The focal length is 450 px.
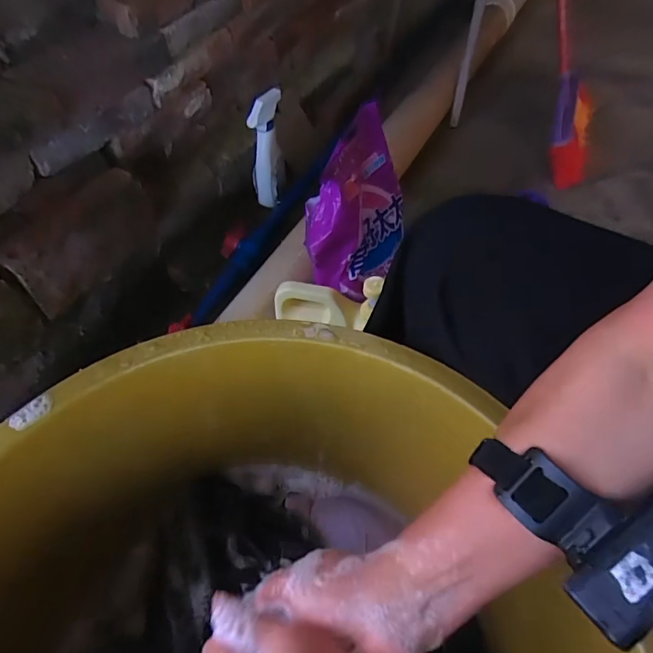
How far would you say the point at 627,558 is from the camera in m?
0.216

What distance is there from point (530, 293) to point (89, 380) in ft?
1.120

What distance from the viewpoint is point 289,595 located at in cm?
26.9

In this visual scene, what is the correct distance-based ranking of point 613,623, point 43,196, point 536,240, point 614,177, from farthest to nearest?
point 614,177 → point 43,196 → point 536,240 → point 613,623

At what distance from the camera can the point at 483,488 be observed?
0.837 ft

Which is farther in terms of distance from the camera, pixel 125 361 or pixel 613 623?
pixel 125 361

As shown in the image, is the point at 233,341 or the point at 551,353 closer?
the point at 551,353

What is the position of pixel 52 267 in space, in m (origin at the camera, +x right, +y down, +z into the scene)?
(-0.366, -0.079, 0.603)

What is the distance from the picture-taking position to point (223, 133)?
0.920 metres

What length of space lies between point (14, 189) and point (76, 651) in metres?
0.553

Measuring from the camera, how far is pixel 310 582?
26.7 centimetres

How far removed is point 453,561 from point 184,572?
290 mm

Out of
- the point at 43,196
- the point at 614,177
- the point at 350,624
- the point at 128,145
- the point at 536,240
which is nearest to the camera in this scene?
the point at 350,624

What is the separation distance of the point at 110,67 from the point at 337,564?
0.777m

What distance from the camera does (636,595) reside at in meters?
0.209

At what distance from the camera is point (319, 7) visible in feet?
3.741

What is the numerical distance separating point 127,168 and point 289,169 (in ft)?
1.175

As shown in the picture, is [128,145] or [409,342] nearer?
[409,342]

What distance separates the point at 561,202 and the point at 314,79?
64.3 centimetres

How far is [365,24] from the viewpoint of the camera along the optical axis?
1.265m

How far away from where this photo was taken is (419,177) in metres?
1.054

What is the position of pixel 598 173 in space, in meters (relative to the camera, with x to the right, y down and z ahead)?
(0.648, -0.364, 1.076)

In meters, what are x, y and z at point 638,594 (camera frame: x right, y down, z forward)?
(0.144, 0.124, 0.209)
